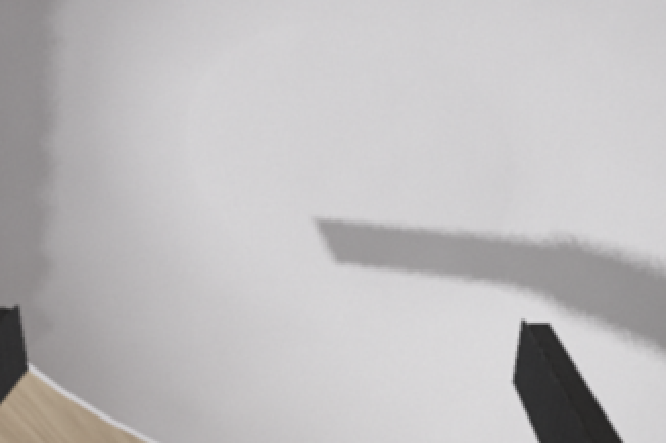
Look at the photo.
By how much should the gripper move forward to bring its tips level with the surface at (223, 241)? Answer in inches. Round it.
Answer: It's 2 inches.
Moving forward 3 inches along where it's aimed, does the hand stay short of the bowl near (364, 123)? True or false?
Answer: False
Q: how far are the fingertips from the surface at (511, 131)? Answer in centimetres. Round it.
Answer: About 7 centimetres from the surface at (511, 131).
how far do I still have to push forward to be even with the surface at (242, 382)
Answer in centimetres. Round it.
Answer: 6 centimetres along the approach axis.
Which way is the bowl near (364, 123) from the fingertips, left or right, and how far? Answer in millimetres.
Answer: 19 millimetres to the right to line up with the bowl near (364, 123).
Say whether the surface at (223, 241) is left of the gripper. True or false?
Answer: True
